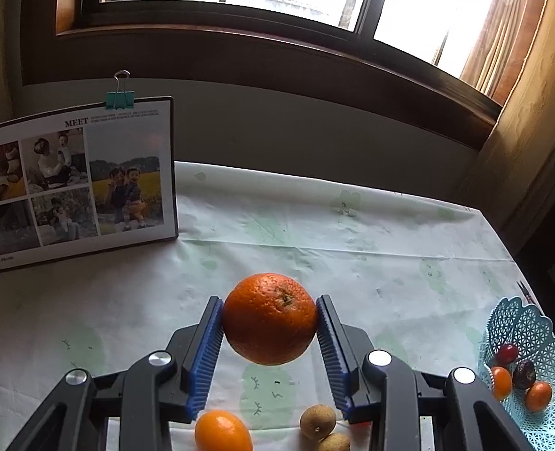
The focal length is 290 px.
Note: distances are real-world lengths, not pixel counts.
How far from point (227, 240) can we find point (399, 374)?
0.819ft

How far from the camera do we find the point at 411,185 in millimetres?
777

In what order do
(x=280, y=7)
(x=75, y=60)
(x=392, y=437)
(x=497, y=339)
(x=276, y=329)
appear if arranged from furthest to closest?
1. (x=280, y=7)
2. (x=75, y=60)
3. (x=497, y=339)
4. (x=276, y=329)
5. (x=392, y=437)

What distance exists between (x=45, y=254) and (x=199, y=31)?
19.41 inches

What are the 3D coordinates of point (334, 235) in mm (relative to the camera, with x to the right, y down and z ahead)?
(70, 12, 348)

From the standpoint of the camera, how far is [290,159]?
0.676 metres

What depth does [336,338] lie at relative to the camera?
0.299 feet

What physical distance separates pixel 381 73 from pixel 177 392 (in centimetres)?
69.1

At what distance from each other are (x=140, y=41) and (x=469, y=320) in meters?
0.736

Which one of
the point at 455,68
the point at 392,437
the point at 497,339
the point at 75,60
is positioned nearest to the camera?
the point at 392,437

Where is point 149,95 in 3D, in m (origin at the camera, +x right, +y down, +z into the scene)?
(-0.270, -0.279, 0.529)

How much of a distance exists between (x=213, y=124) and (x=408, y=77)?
20.06 inches

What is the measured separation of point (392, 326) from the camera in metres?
0.268

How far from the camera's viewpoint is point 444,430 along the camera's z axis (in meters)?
0.055

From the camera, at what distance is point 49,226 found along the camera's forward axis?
0.210 metres

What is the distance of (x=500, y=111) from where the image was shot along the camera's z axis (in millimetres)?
725

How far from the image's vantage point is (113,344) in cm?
19.2

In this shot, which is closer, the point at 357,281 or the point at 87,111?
the point at 87,111

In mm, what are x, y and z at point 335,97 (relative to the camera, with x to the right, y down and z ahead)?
(130, -287, 594)

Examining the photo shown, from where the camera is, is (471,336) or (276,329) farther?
(471,336)

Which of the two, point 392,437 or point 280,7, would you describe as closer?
point 392,437

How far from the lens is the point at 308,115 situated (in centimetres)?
61.3

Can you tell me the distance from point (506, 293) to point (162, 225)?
0.502 m
